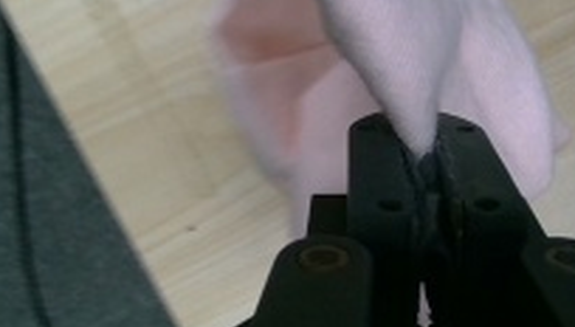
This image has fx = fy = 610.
Comparing how far the spot at pixel 418,147 and the spot at pixel 232,226 are from the camera, the nearer is the spot at pixel 418,147.
Comparing how far the spot at pixel 9,35 and the spot at pixel 229,195 are from the camera, the nearer is the spot at pixel 229,195.
Comparing how far the spot at pixel 209,32 and the spot at pixel 480,280 are from the camera, the nearer is the spot at pixel 480,280.
The segment joining the spot at pixel 229,195 and the spot at pixel 209,32 has a length of 5.6 cm.
The spot at pixel 212,218 sits 21.9 cm from the camera.
Straight-line distance, the spot at pixel 212,218 to the spot at pixel 480,280: 15.0 cm.
